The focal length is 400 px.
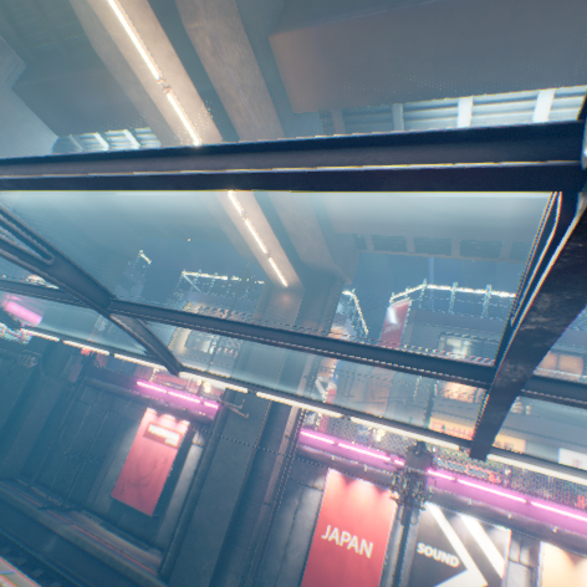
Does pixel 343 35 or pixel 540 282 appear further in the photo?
pixel 343 35

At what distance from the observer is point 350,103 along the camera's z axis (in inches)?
420

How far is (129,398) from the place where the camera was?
819 inches

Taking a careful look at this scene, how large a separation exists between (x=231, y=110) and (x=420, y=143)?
30.6 feet

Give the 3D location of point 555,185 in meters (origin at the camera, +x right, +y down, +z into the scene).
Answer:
(1.38, -0.57, 2.31)

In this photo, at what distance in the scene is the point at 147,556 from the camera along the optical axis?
15.5 meters

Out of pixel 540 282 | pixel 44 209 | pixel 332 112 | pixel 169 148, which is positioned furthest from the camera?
pixel 44 209

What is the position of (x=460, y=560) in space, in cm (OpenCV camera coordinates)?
(547, 886, 1322)

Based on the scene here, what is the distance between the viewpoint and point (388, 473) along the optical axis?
15502mm

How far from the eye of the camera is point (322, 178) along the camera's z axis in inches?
108

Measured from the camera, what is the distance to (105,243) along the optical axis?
2222 centimetres

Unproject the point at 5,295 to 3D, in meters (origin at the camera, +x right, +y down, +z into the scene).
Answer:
(-26.72, 0.19, 34.56)

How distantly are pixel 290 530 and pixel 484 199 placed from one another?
45.6 feet

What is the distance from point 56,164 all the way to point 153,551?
18153 mm

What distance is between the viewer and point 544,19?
8.08 meters

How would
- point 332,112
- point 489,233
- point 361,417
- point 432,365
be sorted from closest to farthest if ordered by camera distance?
point 432,365 → point 361,417 → point 332,112 → point 489,233

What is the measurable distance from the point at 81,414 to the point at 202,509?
1120 cm

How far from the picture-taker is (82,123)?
14.2 metres

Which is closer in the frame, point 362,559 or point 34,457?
point 362,559

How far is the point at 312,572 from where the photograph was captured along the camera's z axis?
46.2 feet

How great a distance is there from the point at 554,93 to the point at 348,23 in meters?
5.67

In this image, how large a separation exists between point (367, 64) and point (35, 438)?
22.9 m

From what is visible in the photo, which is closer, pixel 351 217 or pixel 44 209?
pixel 351 217
